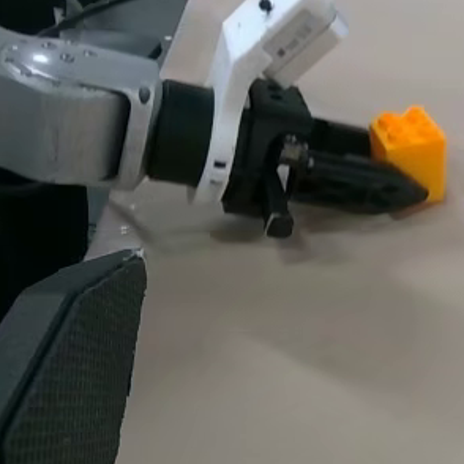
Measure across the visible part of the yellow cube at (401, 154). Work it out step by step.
Real span ~ 3.5 cm
Endpoints: (373, 154), (445, 154)
Span in the image = 445 - 373 = 72 px
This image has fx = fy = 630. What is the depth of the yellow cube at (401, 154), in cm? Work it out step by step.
Depth = focal length * real span / span in the image = 630 * 3.5 / 72 = 30.6 cm
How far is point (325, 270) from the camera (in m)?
0.289
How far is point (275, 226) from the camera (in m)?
0.274
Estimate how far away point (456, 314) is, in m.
0.263
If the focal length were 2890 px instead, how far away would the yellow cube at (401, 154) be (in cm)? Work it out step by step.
Depth = focal length * real span / span in the image = 2890 * 3.5 / 72 = 140.5 cm
